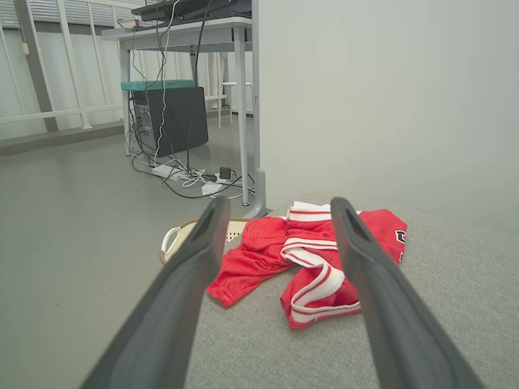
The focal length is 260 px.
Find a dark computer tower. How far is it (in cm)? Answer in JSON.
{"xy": [184, 130], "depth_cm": 196.3}
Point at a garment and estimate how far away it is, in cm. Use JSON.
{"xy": [285, 242], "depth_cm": 32.9}
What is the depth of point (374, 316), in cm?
6.4
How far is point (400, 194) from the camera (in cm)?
76.4
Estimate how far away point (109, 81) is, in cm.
229.6
